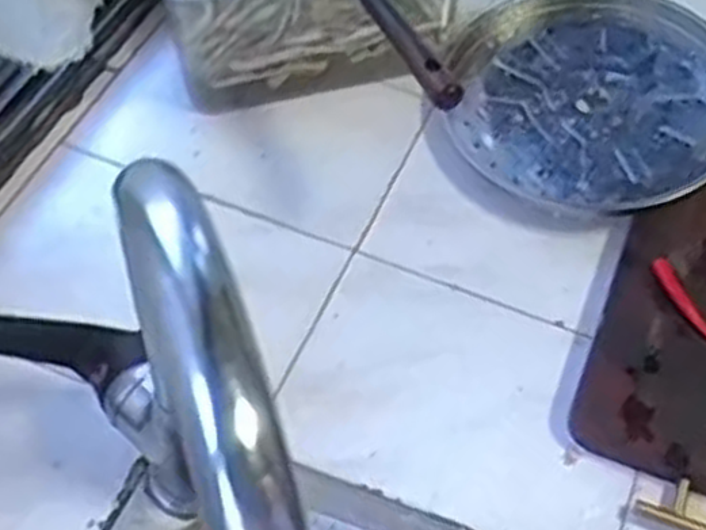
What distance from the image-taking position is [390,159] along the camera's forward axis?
2.373ft

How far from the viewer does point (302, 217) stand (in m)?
0.70

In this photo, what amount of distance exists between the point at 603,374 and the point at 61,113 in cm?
42.7

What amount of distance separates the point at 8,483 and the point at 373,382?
211 mm

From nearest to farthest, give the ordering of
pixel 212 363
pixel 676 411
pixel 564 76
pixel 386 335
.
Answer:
pixel 212 363
pixel 676 411
pixel 386 335
pixel 564 76

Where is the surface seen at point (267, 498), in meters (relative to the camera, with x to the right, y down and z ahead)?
(-0.021, 0.060, 0.272)

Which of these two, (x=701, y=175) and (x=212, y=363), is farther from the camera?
(x=701, y=175)

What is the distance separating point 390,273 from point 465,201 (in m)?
0.08

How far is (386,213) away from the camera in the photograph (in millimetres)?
701

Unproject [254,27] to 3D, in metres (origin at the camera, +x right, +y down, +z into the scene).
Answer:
(-0.068, -0.168, 0.727)

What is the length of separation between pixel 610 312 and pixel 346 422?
17.9 cm

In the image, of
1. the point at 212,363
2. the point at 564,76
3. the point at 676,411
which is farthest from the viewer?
the point at 564,76

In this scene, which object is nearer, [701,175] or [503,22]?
[701,175]

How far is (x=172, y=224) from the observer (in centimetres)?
29.9

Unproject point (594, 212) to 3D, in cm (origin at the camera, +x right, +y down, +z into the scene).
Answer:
(16.5, -3.6, 67.6)

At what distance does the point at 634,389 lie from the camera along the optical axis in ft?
1.98

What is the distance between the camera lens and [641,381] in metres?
0.60

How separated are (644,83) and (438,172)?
17.8cm

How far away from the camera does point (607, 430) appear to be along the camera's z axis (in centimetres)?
60.0

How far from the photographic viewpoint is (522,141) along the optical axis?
720 mm

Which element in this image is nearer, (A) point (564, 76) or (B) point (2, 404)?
(B) point (2, 404)

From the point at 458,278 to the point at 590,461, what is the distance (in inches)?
5.90

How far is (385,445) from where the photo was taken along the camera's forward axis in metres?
0.62
